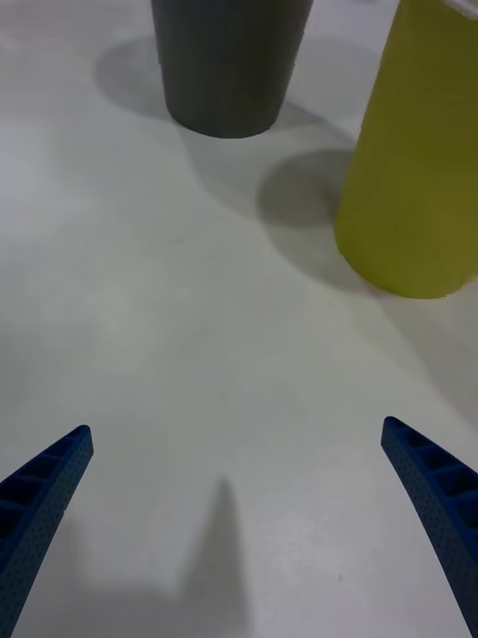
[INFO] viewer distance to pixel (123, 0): 66 cm
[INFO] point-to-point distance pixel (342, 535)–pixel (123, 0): 84 cm
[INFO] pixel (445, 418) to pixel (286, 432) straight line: 14 cm
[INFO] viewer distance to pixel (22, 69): 52 cm
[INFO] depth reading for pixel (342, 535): 27 cm
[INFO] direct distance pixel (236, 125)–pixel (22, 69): 31 cm
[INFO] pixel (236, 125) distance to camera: 48 cm
